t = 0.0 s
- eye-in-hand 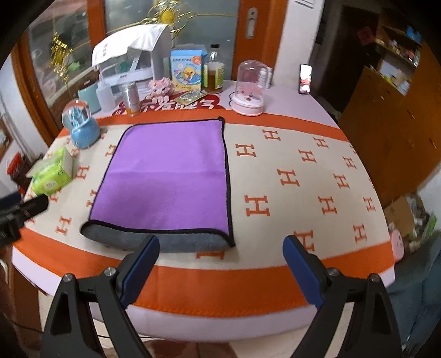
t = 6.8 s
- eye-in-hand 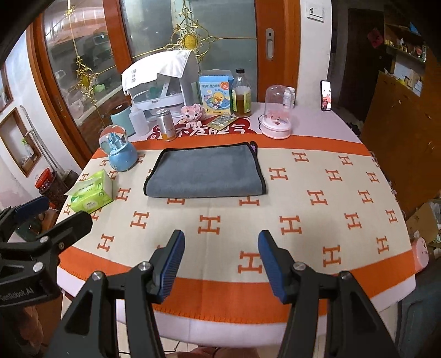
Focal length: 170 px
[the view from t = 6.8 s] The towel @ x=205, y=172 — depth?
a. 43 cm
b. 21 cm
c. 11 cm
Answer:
a. 43 cm
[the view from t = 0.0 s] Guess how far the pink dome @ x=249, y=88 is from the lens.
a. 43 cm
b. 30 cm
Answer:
a. 43 cm
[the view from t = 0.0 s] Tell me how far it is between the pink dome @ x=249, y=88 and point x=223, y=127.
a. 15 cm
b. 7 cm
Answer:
a. 15 cm
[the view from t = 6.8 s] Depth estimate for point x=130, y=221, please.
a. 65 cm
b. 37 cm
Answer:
b. 37 cm
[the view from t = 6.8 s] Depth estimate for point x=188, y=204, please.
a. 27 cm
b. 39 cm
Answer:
b. 39 cm
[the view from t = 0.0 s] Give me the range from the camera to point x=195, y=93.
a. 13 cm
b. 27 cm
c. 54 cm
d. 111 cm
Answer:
c. 54 cm
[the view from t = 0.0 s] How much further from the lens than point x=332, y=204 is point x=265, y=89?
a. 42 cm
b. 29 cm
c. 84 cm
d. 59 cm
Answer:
b. 29 cm
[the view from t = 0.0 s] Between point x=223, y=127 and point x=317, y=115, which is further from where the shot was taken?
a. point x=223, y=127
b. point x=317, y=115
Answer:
b. point x=317, y=115
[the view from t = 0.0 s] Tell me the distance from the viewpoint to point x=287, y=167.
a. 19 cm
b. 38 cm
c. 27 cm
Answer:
b. 38 cm
